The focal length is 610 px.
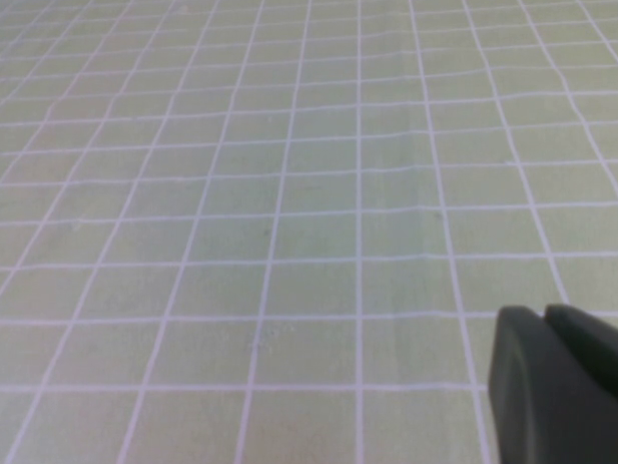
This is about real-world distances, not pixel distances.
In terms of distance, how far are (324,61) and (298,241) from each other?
217 mm

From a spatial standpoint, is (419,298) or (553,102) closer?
(419,298)

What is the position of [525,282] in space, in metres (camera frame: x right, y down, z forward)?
(0.108, 0.025, 0.304)

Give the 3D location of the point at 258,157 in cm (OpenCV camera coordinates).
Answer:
(-3.4, -5.0, 41.1)

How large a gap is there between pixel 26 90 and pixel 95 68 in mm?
60

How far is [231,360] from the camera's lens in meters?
0.287

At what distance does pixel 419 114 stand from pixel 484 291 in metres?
0.169

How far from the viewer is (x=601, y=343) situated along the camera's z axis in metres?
0.095

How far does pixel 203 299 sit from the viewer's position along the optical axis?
319 millimetres

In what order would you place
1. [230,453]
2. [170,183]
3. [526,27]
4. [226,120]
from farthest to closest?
[526,27] → [226,120] → [170,183] → [230,453]

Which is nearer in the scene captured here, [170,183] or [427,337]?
[427,337]

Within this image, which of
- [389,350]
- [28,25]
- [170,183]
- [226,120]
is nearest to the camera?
[389,350]

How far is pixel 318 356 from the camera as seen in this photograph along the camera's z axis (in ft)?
0.929

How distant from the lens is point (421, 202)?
14.07 inches

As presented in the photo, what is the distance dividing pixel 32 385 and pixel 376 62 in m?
0.346

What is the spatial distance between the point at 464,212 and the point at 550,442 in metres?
0.292

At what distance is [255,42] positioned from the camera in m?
0.545

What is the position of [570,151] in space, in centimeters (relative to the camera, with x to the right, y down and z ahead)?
(16.1, -4.9, 37.8)

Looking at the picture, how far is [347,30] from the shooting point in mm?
544

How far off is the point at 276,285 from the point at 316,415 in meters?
0.081

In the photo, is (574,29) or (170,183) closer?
(170,183)

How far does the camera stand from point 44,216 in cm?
38.7

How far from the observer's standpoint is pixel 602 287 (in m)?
0.296
